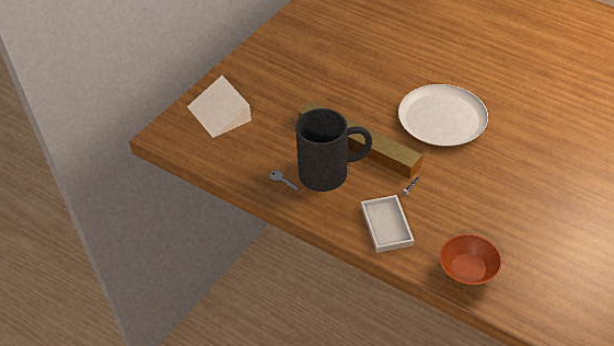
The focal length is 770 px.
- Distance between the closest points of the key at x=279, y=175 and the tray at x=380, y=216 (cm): 9.4
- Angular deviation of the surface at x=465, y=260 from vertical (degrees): 89
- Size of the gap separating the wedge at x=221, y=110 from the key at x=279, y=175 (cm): 11.4
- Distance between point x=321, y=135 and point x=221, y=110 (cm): 18.0
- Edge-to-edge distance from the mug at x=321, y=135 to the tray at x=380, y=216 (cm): 4.8
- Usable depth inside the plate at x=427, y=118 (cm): 1.0
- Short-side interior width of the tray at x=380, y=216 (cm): 4.6
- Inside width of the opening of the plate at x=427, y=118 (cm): 13.6
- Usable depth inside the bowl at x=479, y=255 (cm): 2.0
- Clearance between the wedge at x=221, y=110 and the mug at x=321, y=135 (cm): 12.3
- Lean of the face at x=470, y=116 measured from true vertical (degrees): 90
